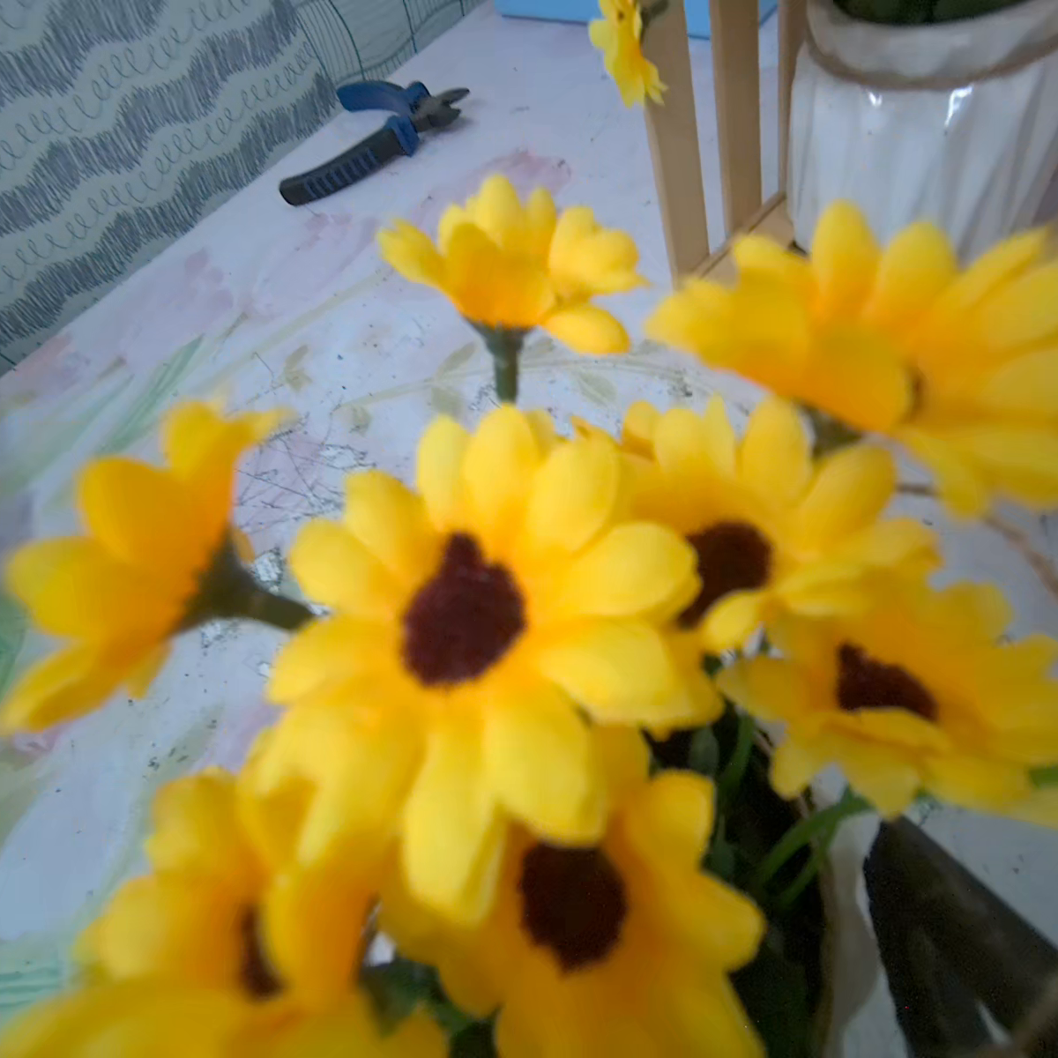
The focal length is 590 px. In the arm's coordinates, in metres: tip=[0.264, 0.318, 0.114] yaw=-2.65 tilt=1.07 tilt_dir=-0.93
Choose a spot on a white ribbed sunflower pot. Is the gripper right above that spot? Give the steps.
White ribbed sunflower pot: at (935, 115)
Going straight down, the gripper lands at: (657, 896)
Error right in the image ≈ 0.109 m
Error up in the image ≈ 0.182 m
Image right, in the arm's axes = (cos(yaw), sin(yaw)) = (cos(-2.65), sin(-2.65)) = (-0.882, -0.472)
Image up, in the arm's axes = (-sin(yaw), cos(yaw)) = (0.472, -0.882)
Move = error right · image right + error up · image up = 0.109 · (-0.882, -0.472) + 0.182 · (0.472, -0.882) = (-0.010, -0.212) m
New position = tip + move = (0.264, 0.318) + (-0.010, -0.212) = (0.254, 0.106) m
Distance to move = √((-0.010)² + (-0.212)²) = 0.212 m
Lined up (within 0.02 m)? 0.212 ≥ 0.02, so no
